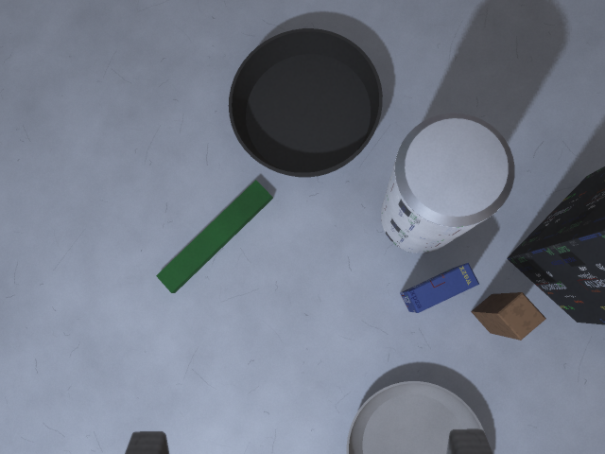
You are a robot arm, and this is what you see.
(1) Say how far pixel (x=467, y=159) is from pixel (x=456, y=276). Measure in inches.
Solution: approximately 3.8 in
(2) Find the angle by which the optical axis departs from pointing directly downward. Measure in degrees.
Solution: approximately 10°
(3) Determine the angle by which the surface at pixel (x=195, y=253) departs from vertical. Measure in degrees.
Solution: approximately 90°
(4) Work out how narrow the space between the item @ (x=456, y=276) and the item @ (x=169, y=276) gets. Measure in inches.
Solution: approximately 4.4 in
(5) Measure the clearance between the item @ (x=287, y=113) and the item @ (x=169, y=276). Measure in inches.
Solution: approximately 0.5 in
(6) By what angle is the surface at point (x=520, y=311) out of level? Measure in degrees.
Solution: approximately 0°
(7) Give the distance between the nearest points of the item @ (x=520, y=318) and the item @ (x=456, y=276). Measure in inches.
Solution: approximately 0.6 in
